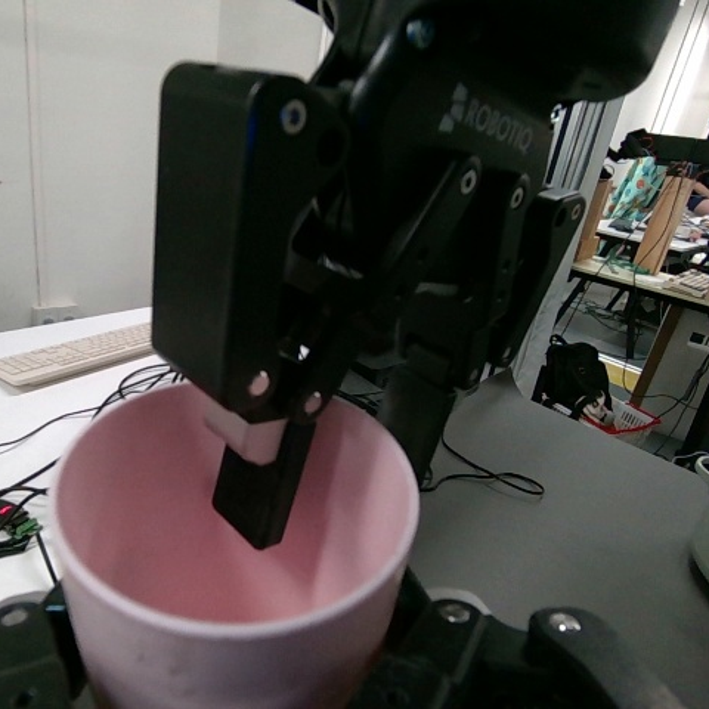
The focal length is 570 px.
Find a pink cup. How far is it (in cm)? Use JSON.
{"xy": [228, 634], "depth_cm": 8.9}
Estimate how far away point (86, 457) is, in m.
0.129
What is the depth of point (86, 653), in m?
0.105
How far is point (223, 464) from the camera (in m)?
0.162
